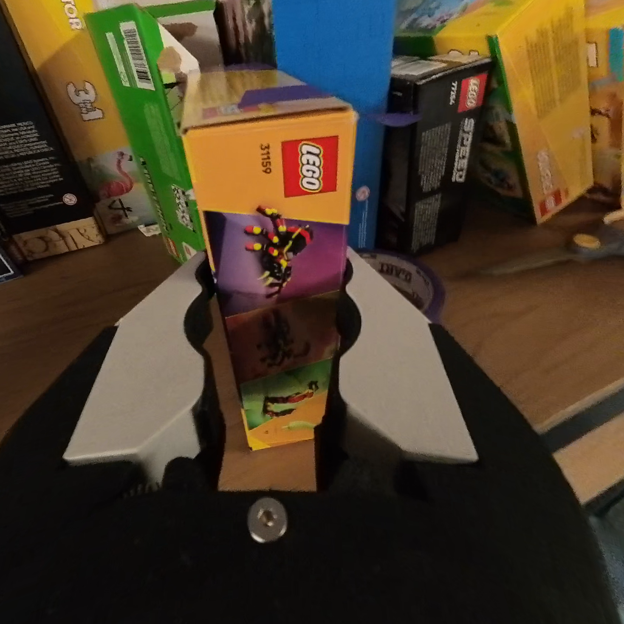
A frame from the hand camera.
<question>Please verify whether the lens is less than 3.8 centimetres from the narrow orange box at pixel [269, 200].</question>
<answer>no</answer>
<question>What's the range from the camera to the wooden table at pixel [2, 337]?</question>
<answer>24.5 centimetres</answer>
<question>Report the depth value at the yellow box at pixel [46, 19].</question>
<answer>22.6 centimetres</answer>
<question>Tell me the distance from the viewpoint to the surface at [103, 442].</question>
<answer>6.3 centimetres</answer>
